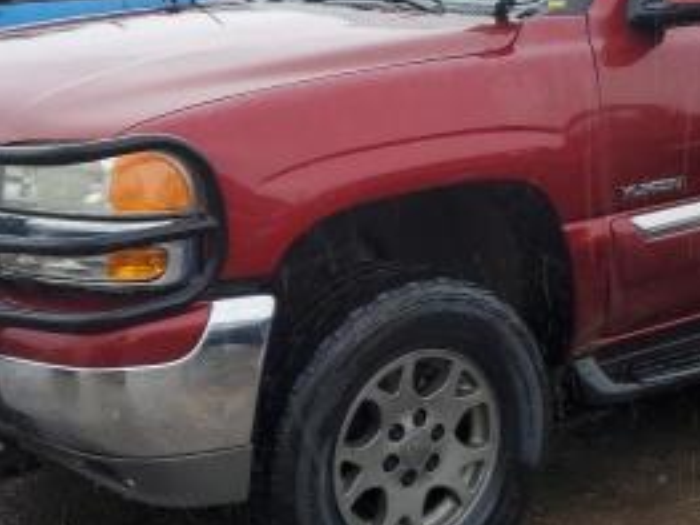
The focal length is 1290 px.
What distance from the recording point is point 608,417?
4.56 metres

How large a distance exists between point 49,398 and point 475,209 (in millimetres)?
1144

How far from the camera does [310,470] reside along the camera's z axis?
9.46ft

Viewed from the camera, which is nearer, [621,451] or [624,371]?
[624,371]

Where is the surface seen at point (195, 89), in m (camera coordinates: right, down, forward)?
(-0.32, -0.37, 2.79)

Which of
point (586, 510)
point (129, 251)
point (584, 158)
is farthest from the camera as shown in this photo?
point (586, 510)

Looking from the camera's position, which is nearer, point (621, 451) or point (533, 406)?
point (533, 406)

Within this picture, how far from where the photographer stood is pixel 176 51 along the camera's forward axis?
10.0ft

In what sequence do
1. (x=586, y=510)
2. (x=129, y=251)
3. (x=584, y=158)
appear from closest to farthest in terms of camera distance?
(x=129, y=251) < (x=584, y=158) < (x=586, y=510)

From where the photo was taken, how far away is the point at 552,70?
3160 millimetres

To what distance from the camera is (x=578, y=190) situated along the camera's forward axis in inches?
127

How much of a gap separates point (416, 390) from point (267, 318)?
56cm

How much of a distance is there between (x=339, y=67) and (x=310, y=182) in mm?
303

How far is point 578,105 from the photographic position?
10.5 feet

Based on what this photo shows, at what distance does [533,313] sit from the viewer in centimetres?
343

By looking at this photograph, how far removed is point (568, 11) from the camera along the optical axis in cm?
325

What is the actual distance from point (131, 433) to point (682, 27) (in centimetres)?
180

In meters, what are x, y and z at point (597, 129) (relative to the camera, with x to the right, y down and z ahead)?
(0.63, -0.34, 3.22)

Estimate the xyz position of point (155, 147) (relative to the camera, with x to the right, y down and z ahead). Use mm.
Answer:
(-382, -228, 2628)

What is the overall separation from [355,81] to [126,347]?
0.77 meters

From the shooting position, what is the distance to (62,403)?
107 inches

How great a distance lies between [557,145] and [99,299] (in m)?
1.18

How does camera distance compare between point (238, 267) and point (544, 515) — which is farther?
point (544, 515)
